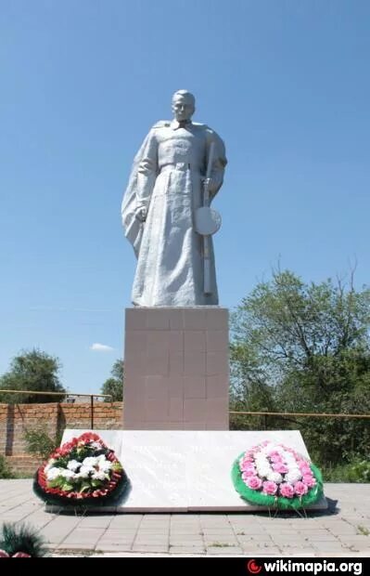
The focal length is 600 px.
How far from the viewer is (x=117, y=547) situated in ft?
11.6

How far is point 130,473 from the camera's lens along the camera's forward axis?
17.3 feet

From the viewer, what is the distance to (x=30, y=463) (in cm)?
1264

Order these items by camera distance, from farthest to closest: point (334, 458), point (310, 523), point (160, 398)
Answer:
point (334, 458) > point (160, 398) > point (310, 523)

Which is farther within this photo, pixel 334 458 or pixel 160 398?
pixel 334 458

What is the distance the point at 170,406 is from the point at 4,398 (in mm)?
18879

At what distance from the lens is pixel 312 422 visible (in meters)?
14.7

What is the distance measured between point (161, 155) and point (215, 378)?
2.73 meters

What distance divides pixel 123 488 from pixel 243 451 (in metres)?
1.16

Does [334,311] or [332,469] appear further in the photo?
[334,311]

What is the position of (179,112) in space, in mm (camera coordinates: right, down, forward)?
(-67, -2090, 7164)

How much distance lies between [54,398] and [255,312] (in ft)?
38.0

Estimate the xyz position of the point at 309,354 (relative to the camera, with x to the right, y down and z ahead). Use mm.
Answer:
(3435, 1833, 16562)

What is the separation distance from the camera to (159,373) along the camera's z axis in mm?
6324

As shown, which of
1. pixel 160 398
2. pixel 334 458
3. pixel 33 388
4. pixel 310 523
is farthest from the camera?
pixel 33 388

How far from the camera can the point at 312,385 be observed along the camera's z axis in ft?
51.7

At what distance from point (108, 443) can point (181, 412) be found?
0.96 m

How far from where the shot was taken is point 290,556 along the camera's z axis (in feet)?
10.8

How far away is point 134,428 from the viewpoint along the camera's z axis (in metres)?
6.20

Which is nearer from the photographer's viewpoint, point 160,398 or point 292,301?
point 160,398

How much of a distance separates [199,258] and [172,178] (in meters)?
0.99

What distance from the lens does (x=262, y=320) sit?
17016 mm

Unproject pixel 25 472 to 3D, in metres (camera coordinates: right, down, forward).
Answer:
(-3.17, 3.66, 11.90)
